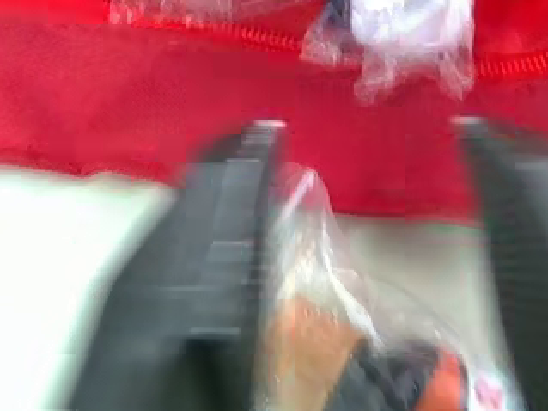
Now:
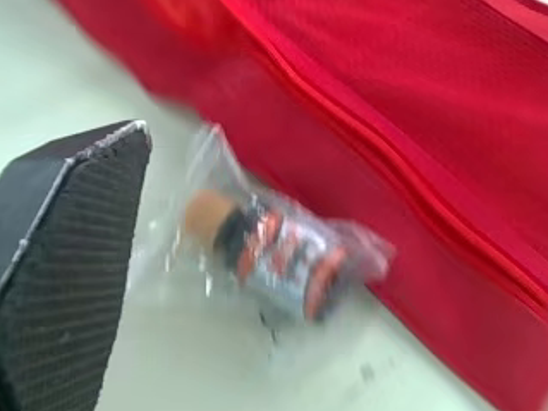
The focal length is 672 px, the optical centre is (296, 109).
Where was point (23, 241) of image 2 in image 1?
on the gripper
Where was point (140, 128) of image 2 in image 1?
on the gripper
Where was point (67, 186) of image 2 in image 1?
on the gripper
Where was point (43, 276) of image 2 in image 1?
on the gripper
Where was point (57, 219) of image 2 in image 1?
on the gripper
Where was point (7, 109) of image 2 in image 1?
out of view
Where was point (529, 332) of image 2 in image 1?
out of view
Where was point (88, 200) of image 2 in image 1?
on the gripper
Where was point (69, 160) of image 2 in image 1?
on the gripper
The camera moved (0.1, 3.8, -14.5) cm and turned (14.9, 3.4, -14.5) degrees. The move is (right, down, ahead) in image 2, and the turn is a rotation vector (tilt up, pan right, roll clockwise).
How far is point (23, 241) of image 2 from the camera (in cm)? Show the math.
In image 1: it moves with the camera, so can't triangulate
Depth ≈ 6.3 cm
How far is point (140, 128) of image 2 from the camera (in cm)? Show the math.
In image 1: it moves with the camera, so can't triangulate
Depth ≈ 10.2 cm
